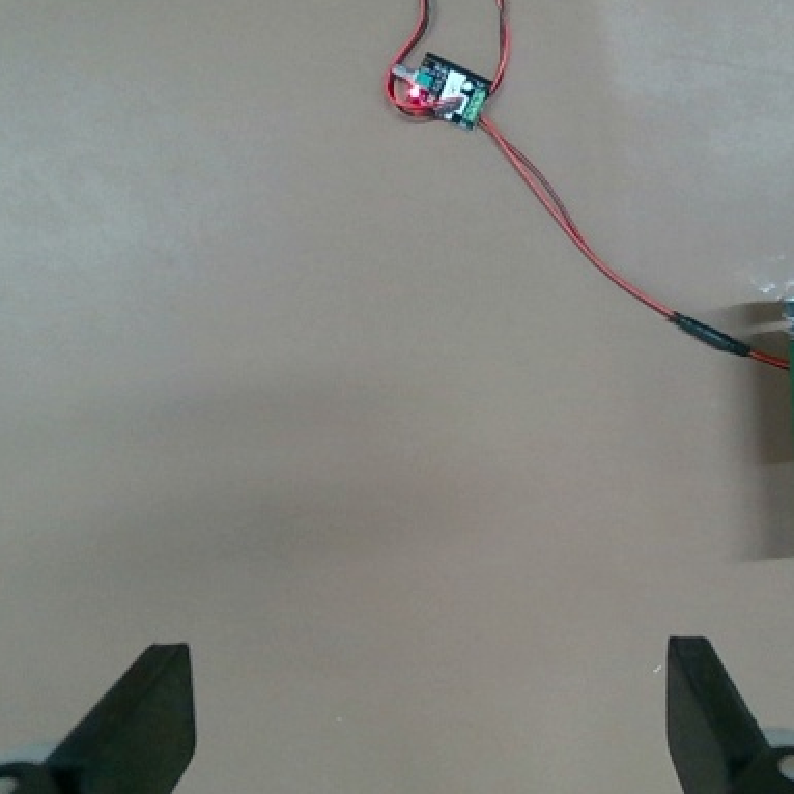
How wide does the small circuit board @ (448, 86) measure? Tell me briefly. Close to 3 cm.
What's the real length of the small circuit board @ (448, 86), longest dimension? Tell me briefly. 5 cm.
